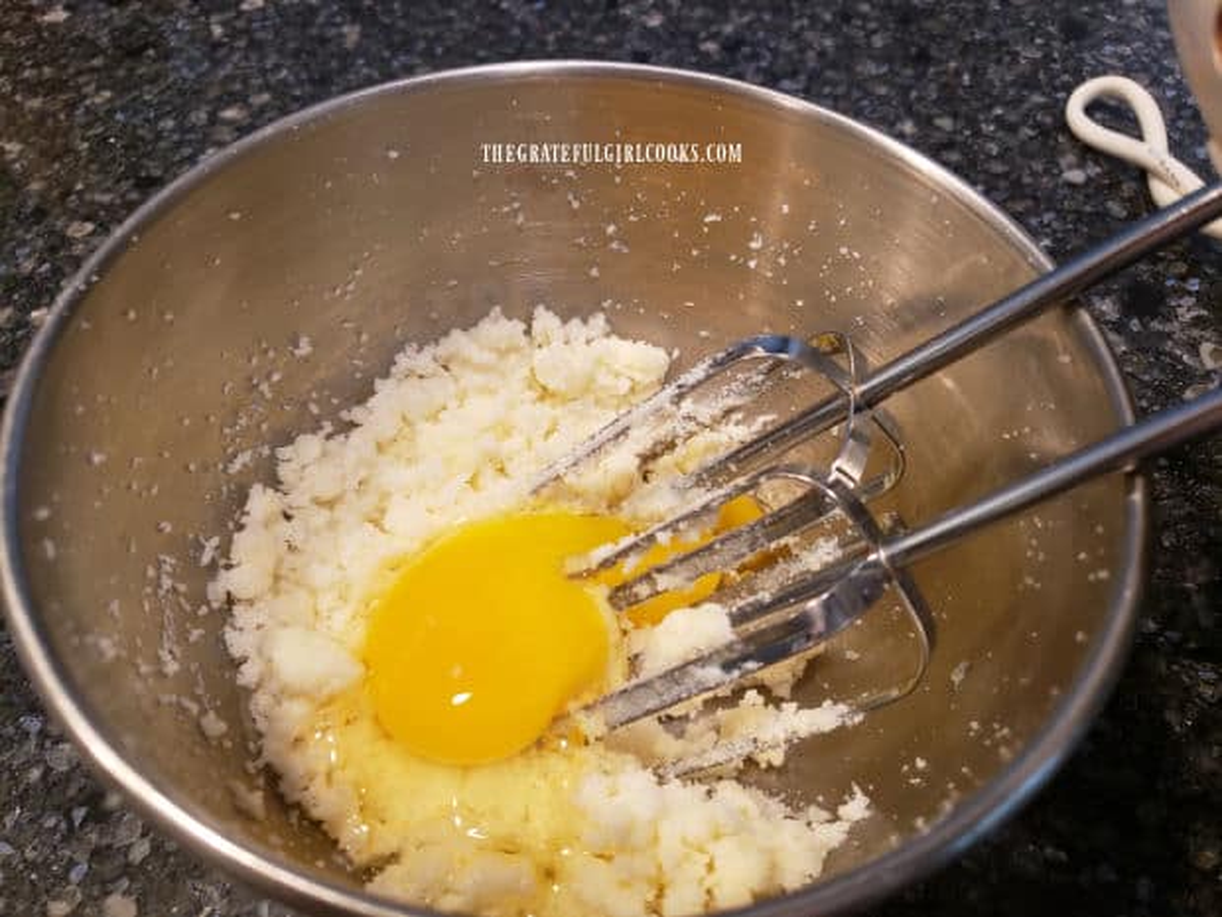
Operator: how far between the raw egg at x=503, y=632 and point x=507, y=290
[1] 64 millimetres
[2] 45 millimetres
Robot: [1] 64 millimetres
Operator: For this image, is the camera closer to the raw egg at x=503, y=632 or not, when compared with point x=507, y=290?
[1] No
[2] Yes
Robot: [2] Yes
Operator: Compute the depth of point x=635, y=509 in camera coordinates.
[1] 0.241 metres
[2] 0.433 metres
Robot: [1] 0.241 metres
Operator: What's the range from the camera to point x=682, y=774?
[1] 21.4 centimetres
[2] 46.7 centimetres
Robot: [1] 21.4 centimetres
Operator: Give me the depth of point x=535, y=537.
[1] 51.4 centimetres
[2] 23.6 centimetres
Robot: [2] 23.6 centimetres
